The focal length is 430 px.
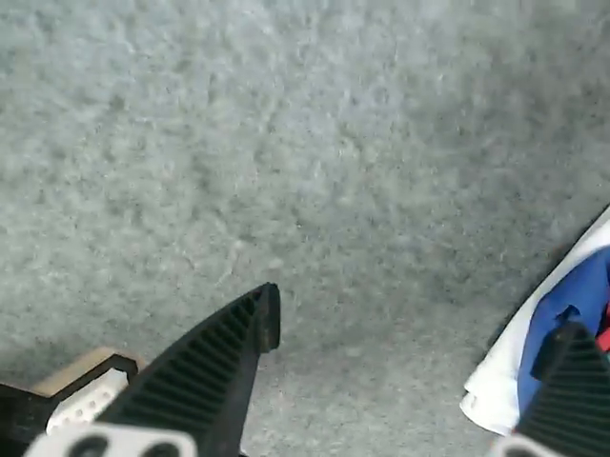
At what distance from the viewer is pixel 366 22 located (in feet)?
0.631

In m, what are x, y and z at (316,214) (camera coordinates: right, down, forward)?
(0.002, -0.008, 0.227)

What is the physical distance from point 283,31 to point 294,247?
106 mm

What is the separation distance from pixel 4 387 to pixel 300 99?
25.4 centimetres

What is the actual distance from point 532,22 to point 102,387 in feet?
0.967

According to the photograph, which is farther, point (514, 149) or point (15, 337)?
point (15, 337)

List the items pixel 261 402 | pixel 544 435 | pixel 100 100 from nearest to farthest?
1. pixel 544 435
2. pixel 100 100
3. pixel 261 402

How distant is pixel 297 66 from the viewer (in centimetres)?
19.8

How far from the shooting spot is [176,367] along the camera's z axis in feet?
0.302

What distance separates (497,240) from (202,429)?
0.652 ft

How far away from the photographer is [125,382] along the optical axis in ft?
0.853

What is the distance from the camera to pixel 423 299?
0.249m

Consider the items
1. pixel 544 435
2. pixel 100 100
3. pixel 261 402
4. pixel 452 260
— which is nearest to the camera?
pixel 544 435

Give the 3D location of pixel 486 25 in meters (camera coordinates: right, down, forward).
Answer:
(0.078, -0.092, 0.194)

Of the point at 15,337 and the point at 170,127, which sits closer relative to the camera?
the point at 170,127

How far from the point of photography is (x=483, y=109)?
0.682 ft

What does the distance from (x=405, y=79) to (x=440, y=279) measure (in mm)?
111

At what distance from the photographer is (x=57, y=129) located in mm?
207

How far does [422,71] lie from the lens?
20.1 cm

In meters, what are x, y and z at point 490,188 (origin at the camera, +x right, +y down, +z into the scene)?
(0.092, -0.021, 0.224)

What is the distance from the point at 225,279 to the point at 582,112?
0.202m

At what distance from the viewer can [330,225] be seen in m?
0.230

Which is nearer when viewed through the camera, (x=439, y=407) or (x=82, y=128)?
(x=82, y=128)
